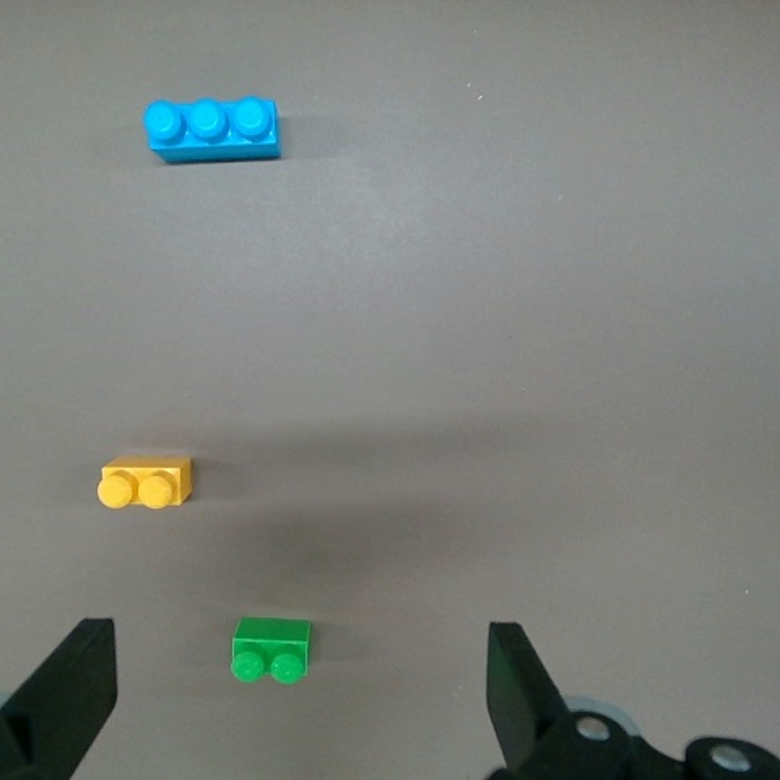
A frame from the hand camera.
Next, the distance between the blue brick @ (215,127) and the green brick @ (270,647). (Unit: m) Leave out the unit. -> 0.406
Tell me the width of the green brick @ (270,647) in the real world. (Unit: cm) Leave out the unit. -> 6.5
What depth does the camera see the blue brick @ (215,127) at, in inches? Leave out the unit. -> 17.6
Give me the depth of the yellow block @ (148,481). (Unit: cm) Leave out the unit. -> 47.9
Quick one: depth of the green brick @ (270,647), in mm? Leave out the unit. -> 518
